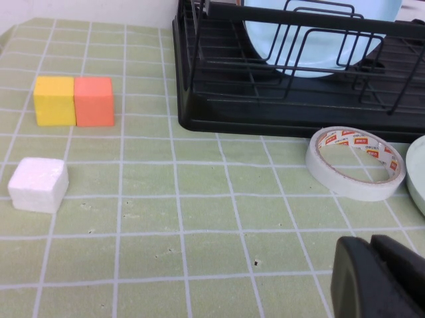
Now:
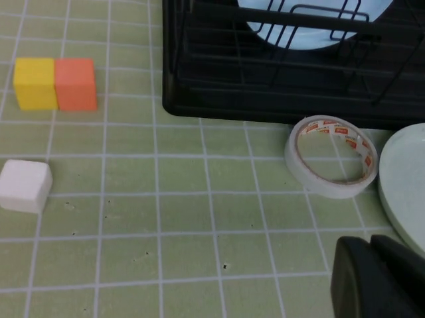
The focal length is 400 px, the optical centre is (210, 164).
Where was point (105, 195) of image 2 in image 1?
[123, 196]
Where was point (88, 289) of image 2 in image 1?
[106, 285]
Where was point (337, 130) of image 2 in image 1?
[356, 141]
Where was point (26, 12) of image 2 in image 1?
[46, 53]
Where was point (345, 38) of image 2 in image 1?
[350, 64]
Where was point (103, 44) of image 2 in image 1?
[119, 77]
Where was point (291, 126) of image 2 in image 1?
[309, 138]
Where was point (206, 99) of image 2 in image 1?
[222, 112]
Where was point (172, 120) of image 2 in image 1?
[189, 135]
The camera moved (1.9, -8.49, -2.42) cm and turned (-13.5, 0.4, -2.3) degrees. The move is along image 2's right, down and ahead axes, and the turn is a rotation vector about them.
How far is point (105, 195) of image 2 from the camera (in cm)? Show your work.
Same point in image 1: (123, 196)
Lens distortion: small
Corrected for the turn = (123, 196) rotated by (13.5, -0.4, 2.3) degrees = (120, 98)
Disparity in y = 98 − 195 = -97 px
Pixels from centre = 98 − 164 = -66 px
Depth = (focal length × move down − pixels from centre × move ahead) / disparity = (400 × (-8.49) − (-66) × (-2.42)) / (-97) = (-3396 − 159.72) / (-97) = -3555.72 / (-97) = 36.7 cm
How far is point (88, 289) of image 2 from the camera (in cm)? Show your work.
Same point in image 1: (106, 285)
Lens distortion: small
Corrected for the turn = (106, 285) rotated by (13.5, -0.4, 2.3) degrees = (105, 183)
Disparity in y = 183 − 289 = -106 px
Pixels from centre = 183 − 164 = 19 px
Depth = (focal length × move down − pixels from centre × move ahead) / disparity = (400 × (-8.49) − 19 × (-2.42)) / (-106) = (-3396 − (-45.98)) / (-106) = -3350.02 / (-106) = 31.6 cm
